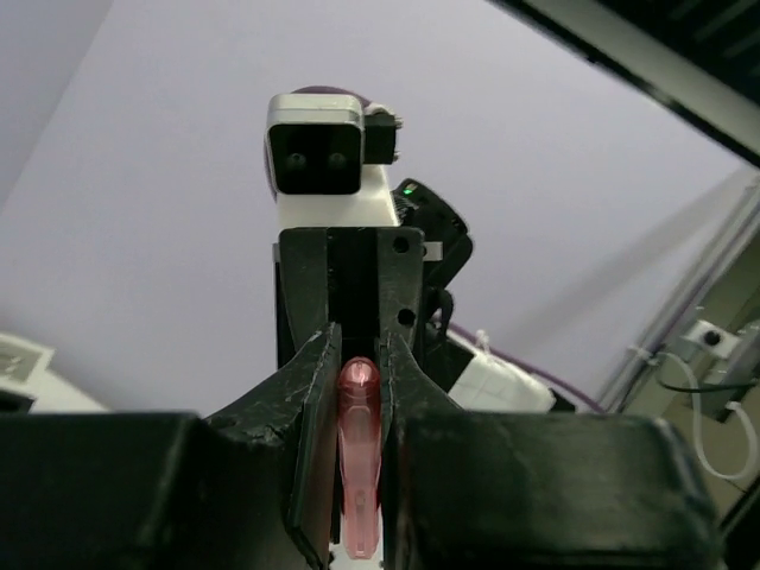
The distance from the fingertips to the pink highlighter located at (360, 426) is 3 centimetres.
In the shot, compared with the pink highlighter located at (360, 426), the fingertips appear higher.
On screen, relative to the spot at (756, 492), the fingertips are higher.
